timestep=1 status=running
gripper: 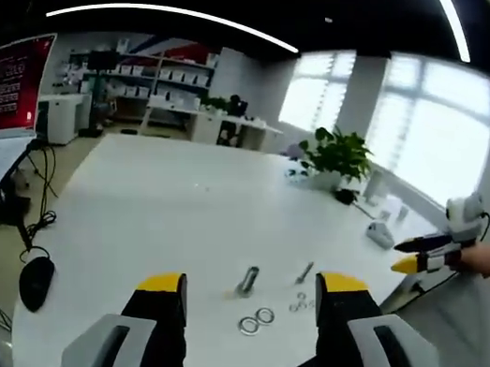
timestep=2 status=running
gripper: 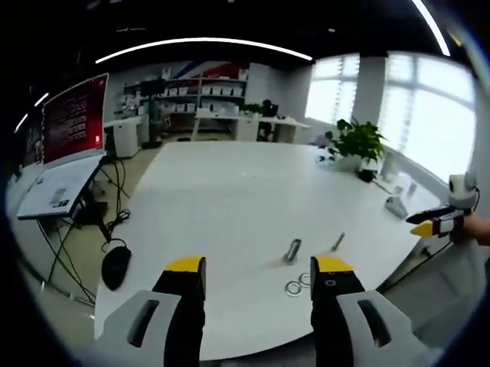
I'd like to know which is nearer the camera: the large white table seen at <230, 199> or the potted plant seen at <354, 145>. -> the large white table
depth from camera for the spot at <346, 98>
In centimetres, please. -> ~273 centimetres
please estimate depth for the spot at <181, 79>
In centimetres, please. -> ~427 centimetres
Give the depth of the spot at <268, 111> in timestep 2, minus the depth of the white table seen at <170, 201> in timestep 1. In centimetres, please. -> 321 centimetres
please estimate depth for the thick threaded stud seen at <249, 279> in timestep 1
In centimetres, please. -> ~31 centimetres
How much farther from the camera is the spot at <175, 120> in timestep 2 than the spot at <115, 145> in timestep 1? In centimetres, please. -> 392 centimetres
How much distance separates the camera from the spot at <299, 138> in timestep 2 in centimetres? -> ~363 centimetres
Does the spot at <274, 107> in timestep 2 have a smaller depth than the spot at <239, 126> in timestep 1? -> yes
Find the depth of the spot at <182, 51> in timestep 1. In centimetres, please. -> ~457 centimetres
